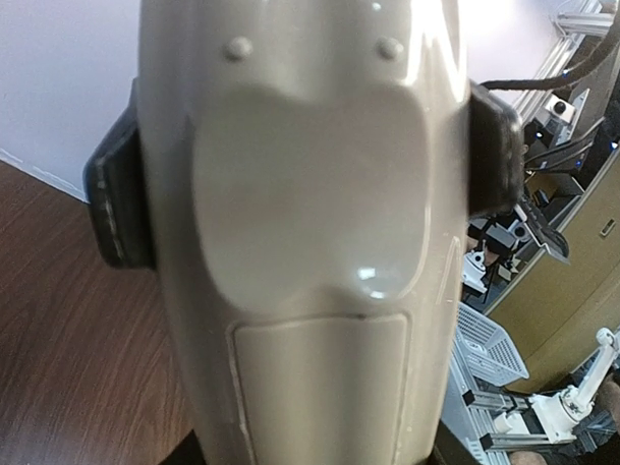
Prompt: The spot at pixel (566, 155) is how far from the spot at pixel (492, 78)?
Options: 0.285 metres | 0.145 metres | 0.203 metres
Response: 0.203 metres

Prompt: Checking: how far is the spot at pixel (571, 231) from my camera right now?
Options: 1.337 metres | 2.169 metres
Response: 2.169 metres

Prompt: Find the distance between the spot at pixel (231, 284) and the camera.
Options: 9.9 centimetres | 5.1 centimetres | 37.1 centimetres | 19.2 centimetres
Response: 5.1 centimetres

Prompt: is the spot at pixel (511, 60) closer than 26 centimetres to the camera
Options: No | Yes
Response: No

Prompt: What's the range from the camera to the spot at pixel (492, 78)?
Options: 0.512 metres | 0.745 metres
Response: 0.512 metres

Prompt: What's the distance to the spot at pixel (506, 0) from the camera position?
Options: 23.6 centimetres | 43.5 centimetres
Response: 43.5 centimetres

